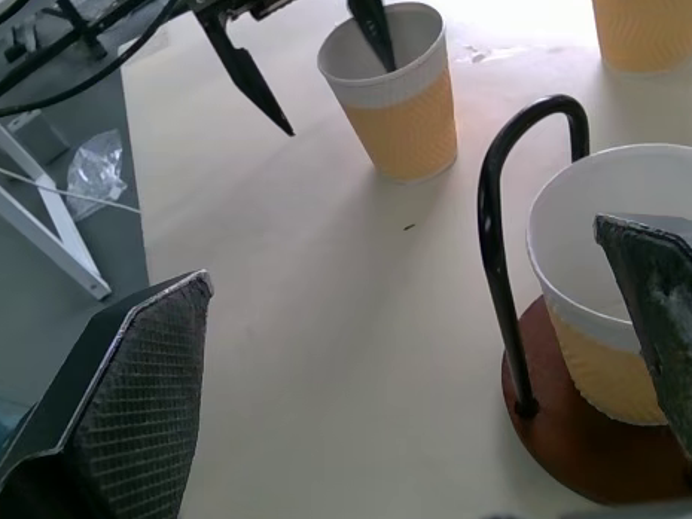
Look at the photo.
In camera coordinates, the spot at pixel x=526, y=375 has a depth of 8.5 in.
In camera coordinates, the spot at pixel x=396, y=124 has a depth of 12.5 in.
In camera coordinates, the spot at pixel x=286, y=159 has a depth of 16.1 in.
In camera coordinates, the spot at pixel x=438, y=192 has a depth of 13.6 in.
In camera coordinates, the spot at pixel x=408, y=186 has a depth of 14.1 in.
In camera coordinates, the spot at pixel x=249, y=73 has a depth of 12.8 in.
